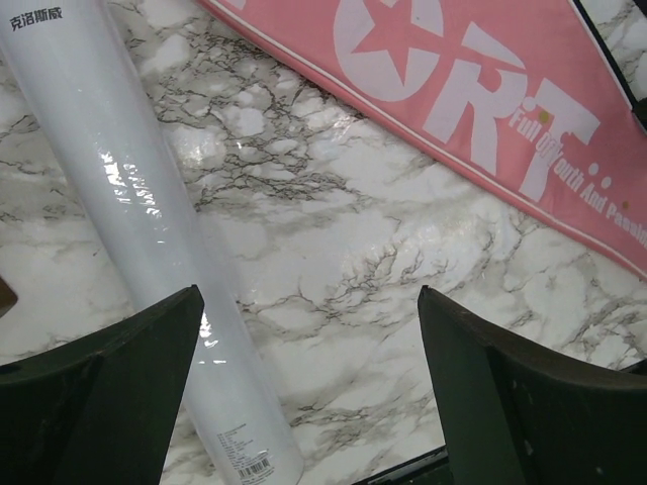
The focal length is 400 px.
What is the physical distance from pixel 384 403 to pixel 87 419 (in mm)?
348

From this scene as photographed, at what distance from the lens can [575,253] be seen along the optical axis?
1.379ft

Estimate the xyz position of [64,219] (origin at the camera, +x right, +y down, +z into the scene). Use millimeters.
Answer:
(-191, -20, 285)

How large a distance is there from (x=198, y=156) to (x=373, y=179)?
0.145m

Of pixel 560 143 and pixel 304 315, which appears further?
pixel 560 143

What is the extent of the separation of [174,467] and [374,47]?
0.387 meters

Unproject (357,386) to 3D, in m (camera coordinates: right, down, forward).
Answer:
(0.030, 0.133, 0.377)

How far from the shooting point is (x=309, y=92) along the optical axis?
316 mm

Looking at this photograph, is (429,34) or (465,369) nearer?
(465,369)

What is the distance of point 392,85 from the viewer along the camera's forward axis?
1.046 ft

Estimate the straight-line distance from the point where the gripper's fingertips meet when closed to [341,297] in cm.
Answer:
20.9

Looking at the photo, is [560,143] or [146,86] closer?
[146,86]

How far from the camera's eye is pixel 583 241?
0.421 m

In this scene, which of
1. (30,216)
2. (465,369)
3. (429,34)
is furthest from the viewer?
(429,34)

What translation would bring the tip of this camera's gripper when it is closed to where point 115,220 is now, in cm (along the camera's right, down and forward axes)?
(-12.9, -3.6, 10.3)

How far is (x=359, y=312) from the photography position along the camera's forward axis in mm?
363

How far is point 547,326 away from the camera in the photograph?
428mm

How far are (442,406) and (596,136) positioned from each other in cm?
40.0

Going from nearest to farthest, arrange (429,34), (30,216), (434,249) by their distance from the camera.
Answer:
(30,216) < (429,34) < (434,249)

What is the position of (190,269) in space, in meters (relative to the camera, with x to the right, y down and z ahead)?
(-0.095, 0.015, 0.277)

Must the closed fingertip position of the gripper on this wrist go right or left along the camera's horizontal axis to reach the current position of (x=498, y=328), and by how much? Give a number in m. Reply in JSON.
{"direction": "right", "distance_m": 0.052}

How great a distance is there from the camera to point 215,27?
0.289 m

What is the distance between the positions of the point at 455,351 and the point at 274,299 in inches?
9.65

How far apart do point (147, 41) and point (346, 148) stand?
0.166 metres

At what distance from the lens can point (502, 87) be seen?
0.353 meters

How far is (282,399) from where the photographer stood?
0.357m

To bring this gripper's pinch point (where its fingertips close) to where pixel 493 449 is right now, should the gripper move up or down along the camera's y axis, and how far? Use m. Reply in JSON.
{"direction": "down", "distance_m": 0.024}
